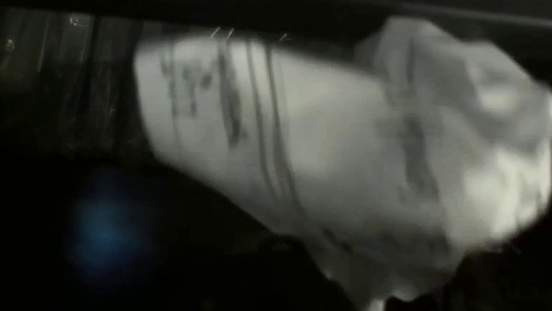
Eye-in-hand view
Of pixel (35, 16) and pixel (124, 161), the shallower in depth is pixel (35, 16).
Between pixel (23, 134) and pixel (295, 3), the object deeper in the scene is pixel (23, 134).
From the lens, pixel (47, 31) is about 38.8 centimetres away.
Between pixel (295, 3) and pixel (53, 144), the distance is 37.8 centimetres.
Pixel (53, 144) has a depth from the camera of 42.6 centimetres.
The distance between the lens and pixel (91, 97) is 43.6 centimetres.
